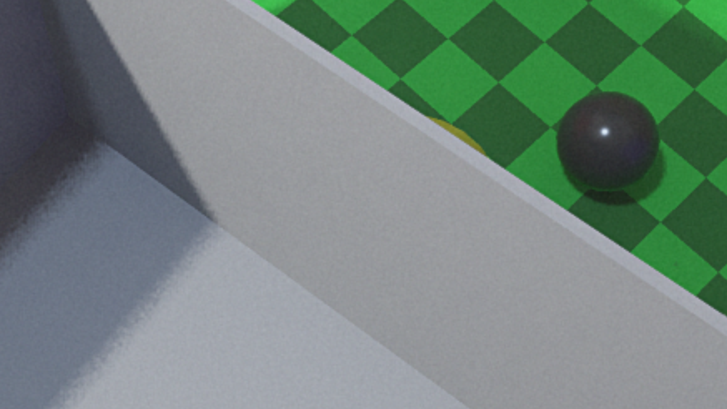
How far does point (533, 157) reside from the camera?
0.533m

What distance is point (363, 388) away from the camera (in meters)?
0.483

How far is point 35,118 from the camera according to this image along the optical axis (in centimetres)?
49.4

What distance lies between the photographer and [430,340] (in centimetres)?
45.5

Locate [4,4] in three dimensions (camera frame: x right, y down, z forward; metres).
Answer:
(-0.121, -0.067, 0.421)

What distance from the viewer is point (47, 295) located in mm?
487

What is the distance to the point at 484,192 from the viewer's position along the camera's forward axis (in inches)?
13.56

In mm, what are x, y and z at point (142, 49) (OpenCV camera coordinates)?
(-73, -51, 416)

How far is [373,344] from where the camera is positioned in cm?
49.0

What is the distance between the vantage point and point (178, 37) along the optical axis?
1.282 ft

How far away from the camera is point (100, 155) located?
1.682 ft

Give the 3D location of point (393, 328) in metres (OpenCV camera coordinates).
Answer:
(0.011, 0.045, 0.469)
